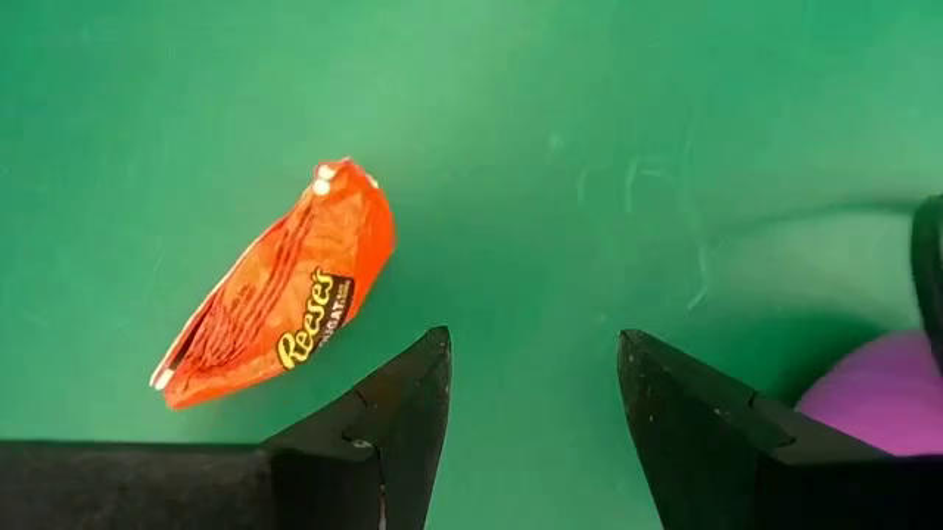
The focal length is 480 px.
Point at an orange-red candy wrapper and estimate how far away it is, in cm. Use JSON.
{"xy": [289, 293], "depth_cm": 13.1}
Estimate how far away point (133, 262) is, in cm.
14.2
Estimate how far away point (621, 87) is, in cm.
17.4
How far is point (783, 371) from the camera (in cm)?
19.5
